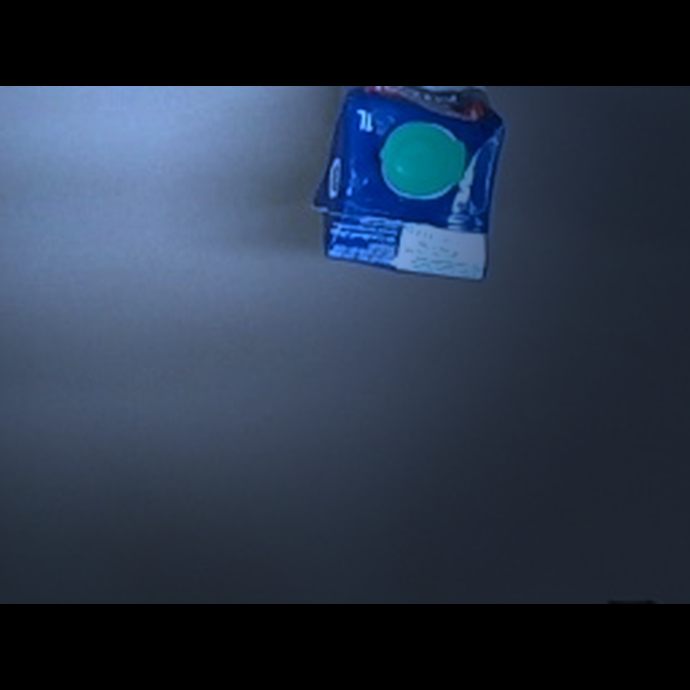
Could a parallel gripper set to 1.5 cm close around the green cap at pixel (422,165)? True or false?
False.
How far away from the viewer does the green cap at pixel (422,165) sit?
43.8 cm.
